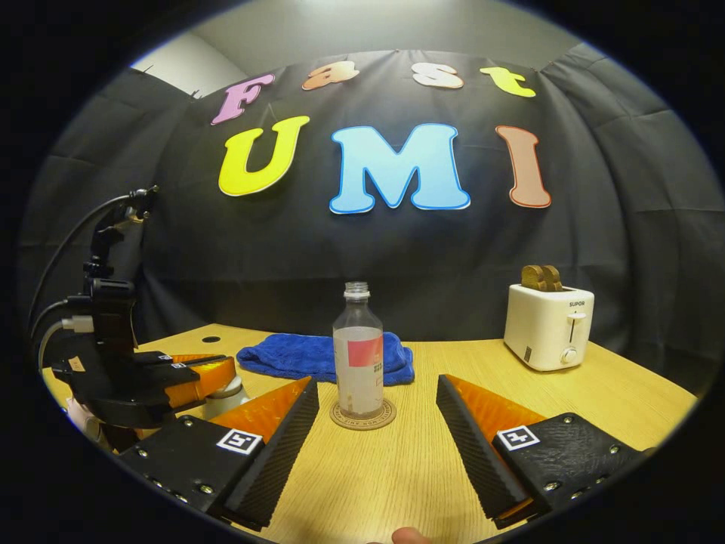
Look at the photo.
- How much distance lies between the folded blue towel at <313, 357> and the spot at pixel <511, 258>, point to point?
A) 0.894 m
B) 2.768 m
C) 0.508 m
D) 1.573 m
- C
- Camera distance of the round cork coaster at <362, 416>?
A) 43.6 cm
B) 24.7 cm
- B
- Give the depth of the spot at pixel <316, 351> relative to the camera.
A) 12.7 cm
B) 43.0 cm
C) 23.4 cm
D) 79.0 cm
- B
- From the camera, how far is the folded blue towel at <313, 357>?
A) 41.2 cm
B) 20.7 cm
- A
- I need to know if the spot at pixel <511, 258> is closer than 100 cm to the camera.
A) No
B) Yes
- B
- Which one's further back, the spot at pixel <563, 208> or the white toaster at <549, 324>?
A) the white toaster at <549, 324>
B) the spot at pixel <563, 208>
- B
